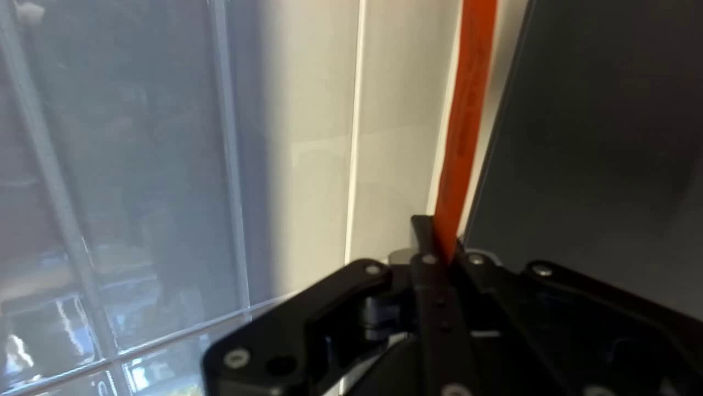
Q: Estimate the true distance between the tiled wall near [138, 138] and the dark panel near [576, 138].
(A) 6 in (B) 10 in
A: (B)
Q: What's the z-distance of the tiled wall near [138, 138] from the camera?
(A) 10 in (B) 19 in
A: (A)
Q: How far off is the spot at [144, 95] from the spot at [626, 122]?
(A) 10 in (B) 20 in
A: (A)
